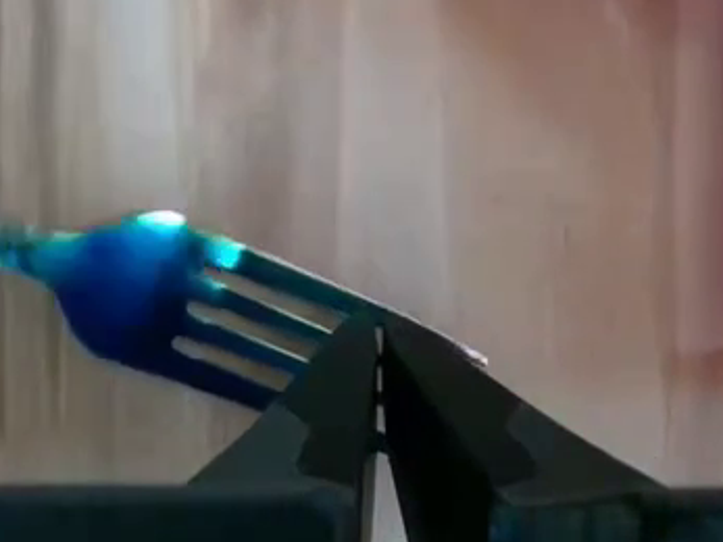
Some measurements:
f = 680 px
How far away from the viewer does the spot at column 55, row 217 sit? 4.1 inches.
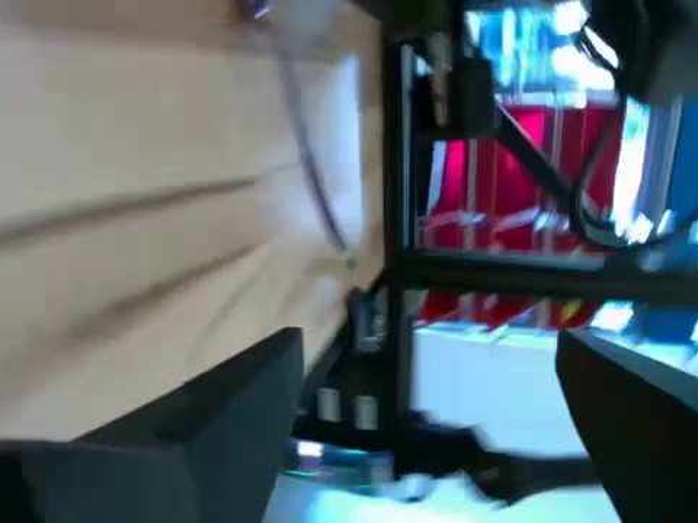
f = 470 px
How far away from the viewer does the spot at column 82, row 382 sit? 5.7 inches.
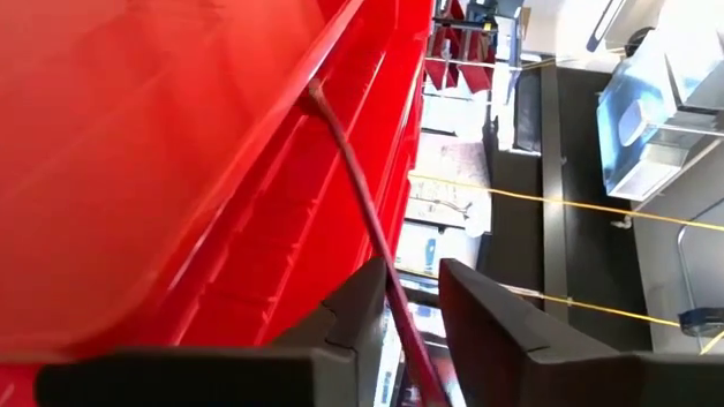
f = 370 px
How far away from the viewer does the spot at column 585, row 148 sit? 145.3 inches.
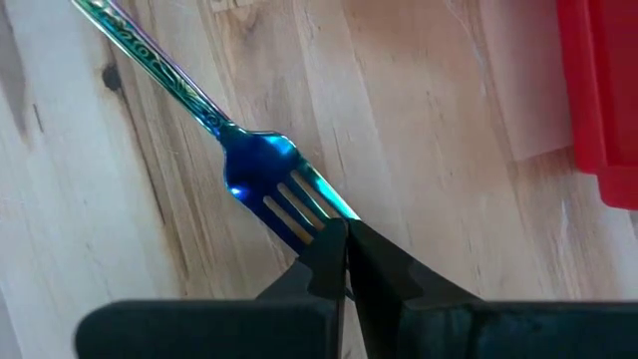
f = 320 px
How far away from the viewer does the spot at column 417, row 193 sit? 4.6 inches.
